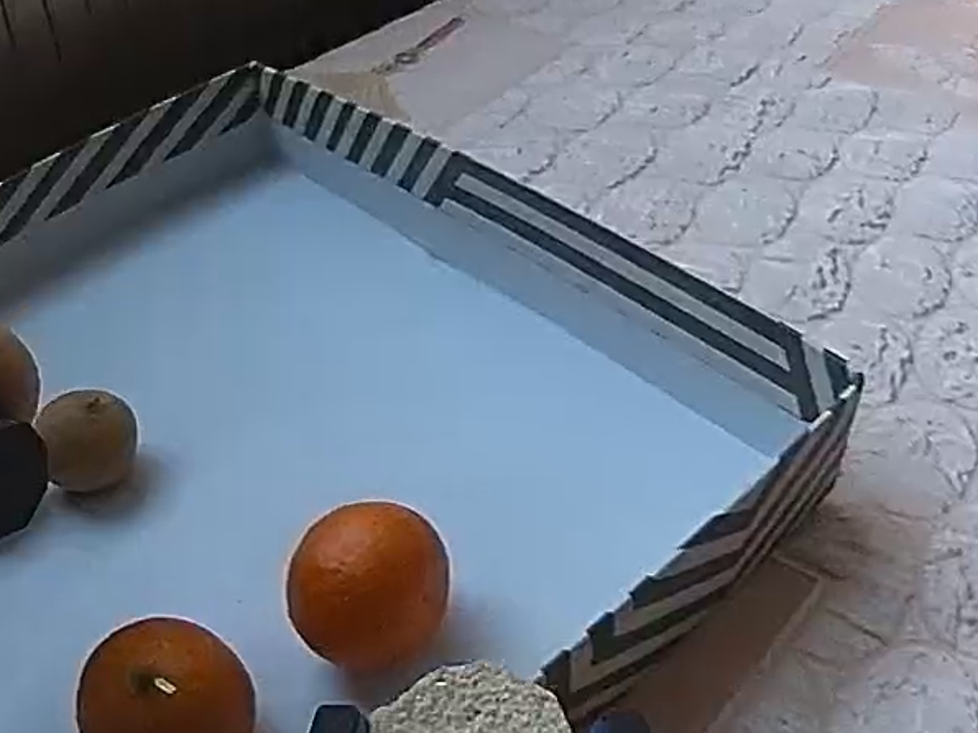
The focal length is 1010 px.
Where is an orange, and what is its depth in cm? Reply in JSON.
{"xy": [365, 576], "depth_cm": 17.6}
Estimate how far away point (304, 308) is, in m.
0.271
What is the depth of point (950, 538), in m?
0.210
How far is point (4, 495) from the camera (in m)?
0.148
